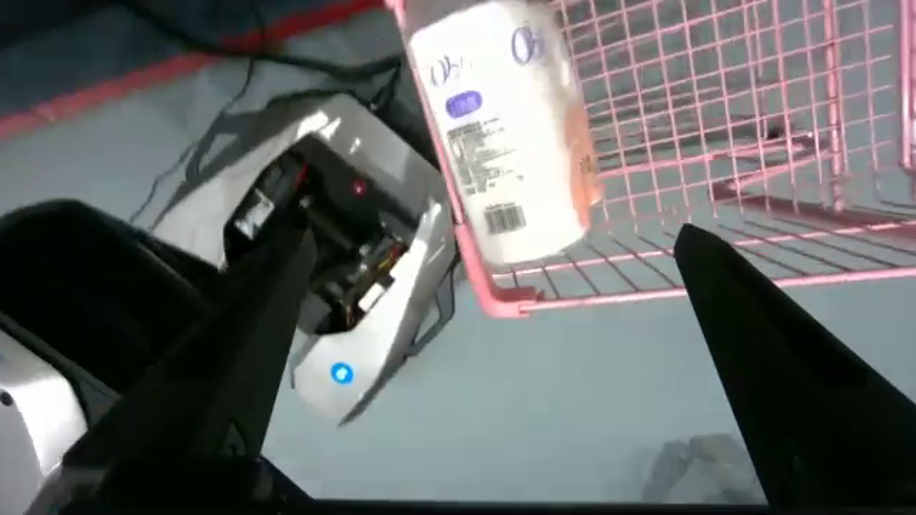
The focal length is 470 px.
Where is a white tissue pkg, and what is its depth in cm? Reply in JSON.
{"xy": [500, 129], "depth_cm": 28.4}
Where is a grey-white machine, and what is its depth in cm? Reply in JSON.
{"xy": [344, 286], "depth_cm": 98.4}
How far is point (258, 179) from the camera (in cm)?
90.0
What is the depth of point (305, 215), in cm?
91.9
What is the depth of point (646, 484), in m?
1.18
